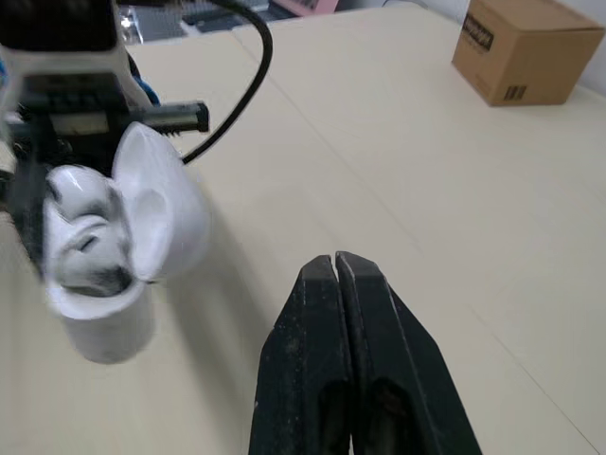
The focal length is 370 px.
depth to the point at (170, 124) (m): 0.168
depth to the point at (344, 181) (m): 0.368
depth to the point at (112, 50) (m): 0.153
